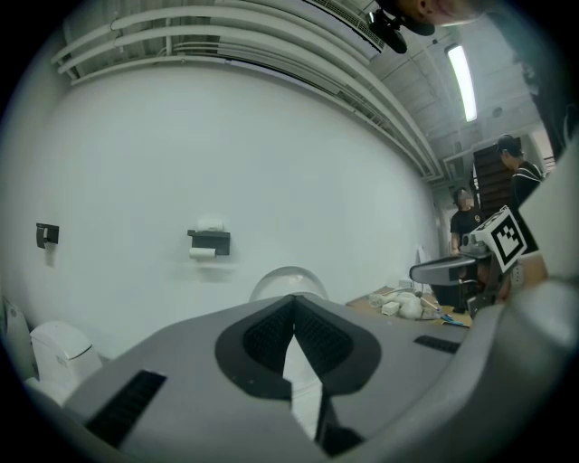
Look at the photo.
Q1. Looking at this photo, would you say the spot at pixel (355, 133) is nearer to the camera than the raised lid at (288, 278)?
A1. no

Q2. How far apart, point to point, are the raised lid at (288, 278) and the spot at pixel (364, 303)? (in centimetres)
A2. 67.0 cm

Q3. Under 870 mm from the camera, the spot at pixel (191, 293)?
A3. yes

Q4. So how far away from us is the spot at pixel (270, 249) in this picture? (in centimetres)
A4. 67.9 cm

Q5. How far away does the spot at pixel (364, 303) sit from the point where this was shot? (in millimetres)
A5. 807 mm

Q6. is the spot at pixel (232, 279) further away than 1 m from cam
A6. no

